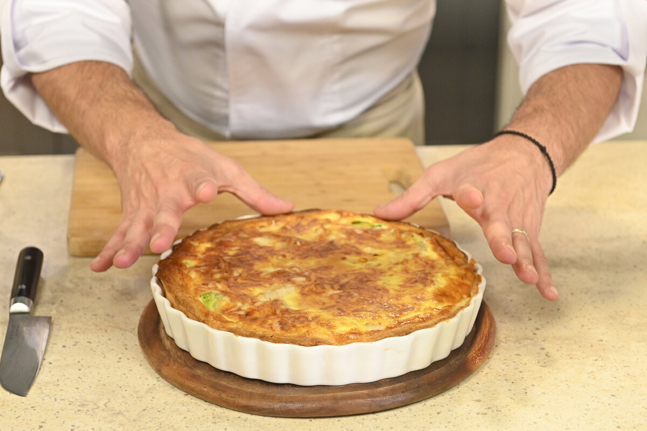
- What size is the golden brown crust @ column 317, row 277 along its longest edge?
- Around 9.9 in long.
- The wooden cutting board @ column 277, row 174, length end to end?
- Approximately 14.5 in.
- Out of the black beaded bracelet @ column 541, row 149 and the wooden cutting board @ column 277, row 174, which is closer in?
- the black beaded bracelet
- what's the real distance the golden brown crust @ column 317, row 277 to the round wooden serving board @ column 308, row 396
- Approximately 4.3 in.
